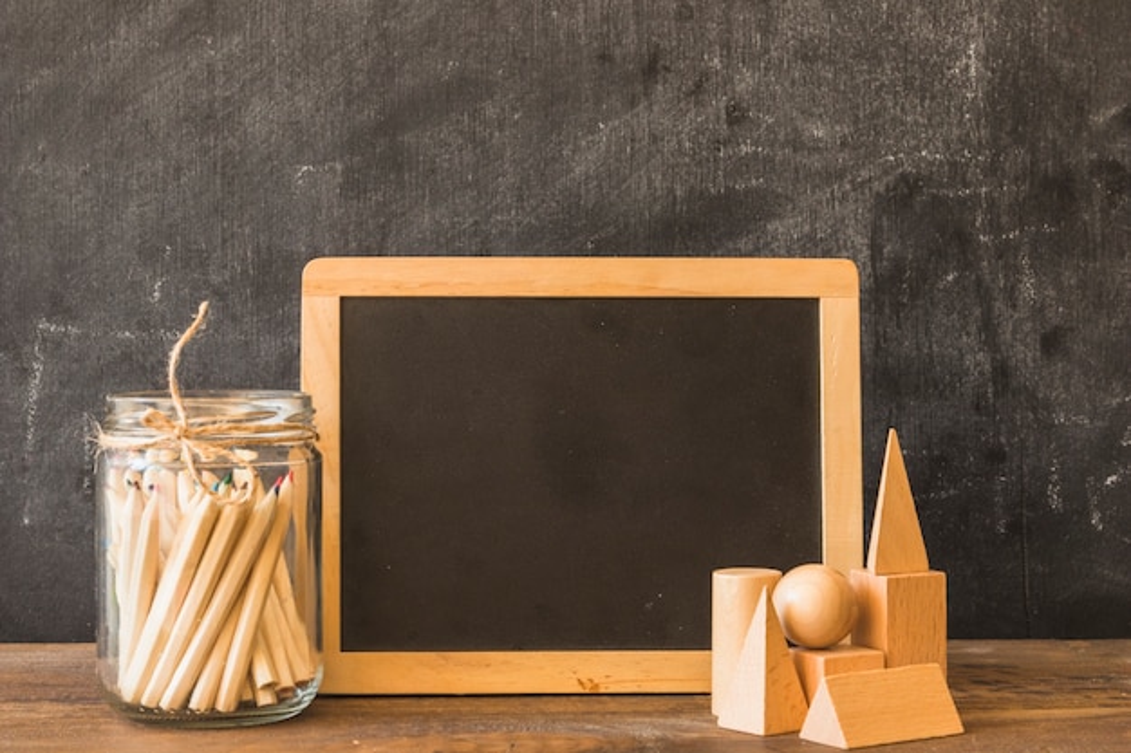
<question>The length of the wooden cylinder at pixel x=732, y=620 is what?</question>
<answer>59 millimetres</answer>
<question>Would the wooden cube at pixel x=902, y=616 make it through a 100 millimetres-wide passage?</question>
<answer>yep</answer>
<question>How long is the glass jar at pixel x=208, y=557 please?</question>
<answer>130 millimetres</answer>
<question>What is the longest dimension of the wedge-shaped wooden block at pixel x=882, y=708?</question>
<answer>56 millimetres</answer>
